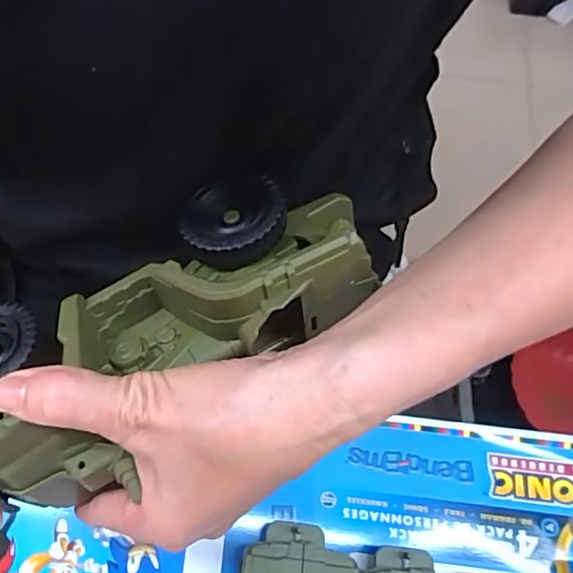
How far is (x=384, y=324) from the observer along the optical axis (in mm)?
203

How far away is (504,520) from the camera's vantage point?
47.5 centimetres

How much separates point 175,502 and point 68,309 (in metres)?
0.09

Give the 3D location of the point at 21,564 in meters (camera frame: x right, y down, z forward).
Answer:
(-0.205, 0.215, 0.401)

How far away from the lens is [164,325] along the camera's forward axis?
0.25m

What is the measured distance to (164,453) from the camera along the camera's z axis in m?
0.19

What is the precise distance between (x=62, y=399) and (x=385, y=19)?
151 mm

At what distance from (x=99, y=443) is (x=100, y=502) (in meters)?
0.03

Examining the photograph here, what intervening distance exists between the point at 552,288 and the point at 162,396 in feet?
0.45

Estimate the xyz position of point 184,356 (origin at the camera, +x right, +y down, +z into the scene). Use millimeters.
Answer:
(-44, 31, 241)

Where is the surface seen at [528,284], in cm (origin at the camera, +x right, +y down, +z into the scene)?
(7.9, 0.2, 21.6)

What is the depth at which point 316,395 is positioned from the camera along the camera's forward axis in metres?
0.19

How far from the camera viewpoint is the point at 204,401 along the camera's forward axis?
18.9cm

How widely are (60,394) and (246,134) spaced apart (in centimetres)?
11.0

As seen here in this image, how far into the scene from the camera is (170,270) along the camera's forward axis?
23.4 centimetres

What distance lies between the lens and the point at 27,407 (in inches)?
7.21

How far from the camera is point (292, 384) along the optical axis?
0.19 metres
